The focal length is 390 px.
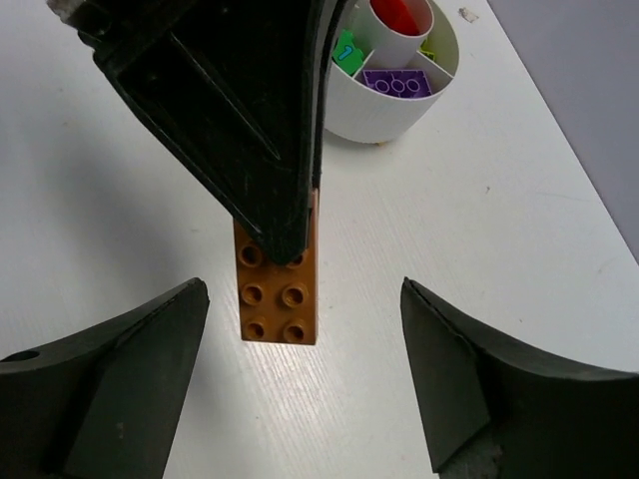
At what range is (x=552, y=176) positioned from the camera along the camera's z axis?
49.3 cm

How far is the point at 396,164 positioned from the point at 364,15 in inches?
6.02

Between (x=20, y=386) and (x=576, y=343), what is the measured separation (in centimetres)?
50.2

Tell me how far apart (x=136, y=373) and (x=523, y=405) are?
84mm

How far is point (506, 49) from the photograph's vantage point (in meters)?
0.539

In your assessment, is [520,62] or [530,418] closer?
[530,418]

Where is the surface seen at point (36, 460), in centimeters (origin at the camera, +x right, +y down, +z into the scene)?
(-4.8, 3.6, 6.6)

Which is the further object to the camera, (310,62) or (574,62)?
(574,62)

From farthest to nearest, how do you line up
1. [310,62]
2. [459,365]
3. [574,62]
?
[574,62]
[310,62]
[459,365]

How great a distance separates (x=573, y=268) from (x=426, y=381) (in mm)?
433

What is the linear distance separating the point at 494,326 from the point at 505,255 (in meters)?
0.083

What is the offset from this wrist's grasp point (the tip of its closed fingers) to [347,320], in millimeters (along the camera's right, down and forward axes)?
(32, 52, 209)

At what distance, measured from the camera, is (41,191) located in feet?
1.029

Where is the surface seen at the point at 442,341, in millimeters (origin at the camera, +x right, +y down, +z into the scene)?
(32, 25, 103)

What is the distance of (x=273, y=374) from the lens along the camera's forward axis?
325 millimetres

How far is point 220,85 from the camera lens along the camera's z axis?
12.2cm

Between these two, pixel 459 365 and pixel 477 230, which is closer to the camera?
pixel 459 365

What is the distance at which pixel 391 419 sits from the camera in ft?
1.127

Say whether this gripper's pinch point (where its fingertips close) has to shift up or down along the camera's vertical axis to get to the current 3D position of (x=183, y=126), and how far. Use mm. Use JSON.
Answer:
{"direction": "up", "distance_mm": 55}

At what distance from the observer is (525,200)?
18.38 inches

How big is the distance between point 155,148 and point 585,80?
1.677 ft

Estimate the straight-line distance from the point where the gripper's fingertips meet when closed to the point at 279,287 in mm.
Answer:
9

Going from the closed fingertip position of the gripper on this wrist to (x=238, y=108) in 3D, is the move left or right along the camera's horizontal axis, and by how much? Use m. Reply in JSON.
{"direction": "left", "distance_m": 0.020}

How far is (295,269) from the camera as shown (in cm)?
14.6

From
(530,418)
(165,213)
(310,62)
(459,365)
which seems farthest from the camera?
(165,213)

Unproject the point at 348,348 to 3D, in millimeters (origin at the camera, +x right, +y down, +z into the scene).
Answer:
(26, 93, 351)

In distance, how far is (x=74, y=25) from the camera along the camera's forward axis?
102mm
